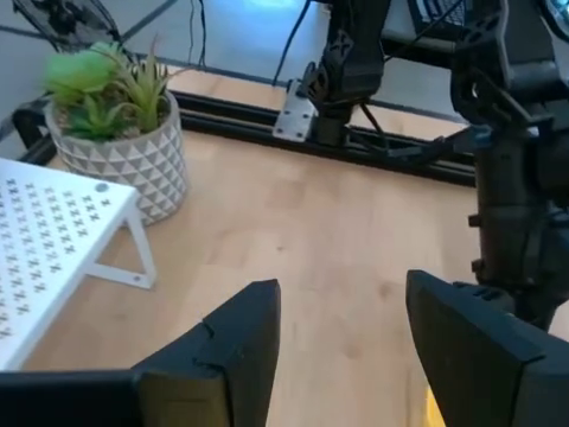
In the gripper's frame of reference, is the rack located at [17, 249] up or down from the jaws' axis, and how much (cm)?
5.5 centimetres down.
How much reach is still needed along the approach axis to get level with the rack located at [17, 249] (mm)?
About 143 millimetres.
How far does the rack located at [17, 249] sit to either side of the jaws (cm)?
21.0 centimetres left.
